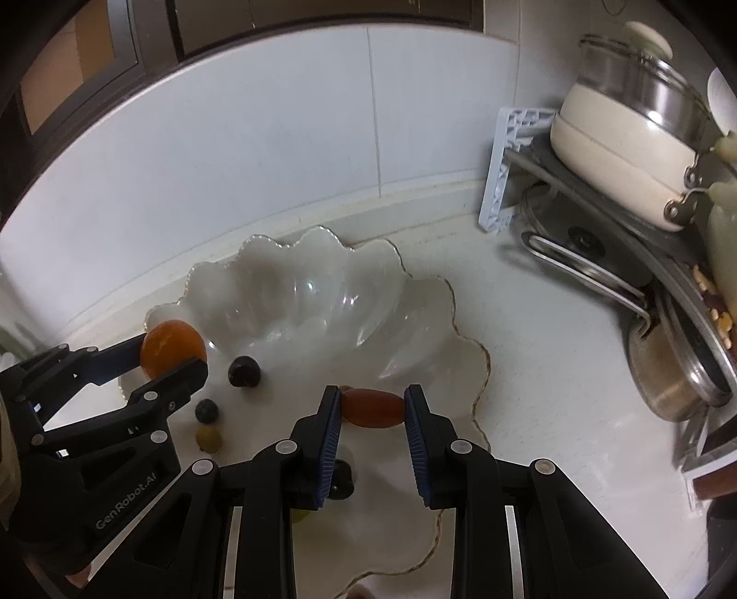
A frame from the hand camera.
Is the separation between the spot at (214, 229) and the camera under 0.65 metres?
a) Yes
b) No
a)
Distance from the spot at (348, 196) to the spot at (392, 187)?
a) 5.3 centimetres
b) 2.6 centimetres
a)
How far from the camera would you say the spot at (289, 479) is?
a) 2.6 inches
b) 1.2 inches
a)
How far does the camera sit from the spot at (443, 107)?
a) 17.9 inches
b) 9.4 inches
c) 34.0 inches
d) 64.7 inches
b)
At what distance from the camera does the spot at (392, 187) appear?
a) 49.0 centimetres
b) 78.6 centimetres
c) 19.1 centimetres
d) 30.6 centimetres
d)
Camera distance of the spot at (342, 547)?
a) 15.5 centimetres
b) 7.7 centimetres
a)
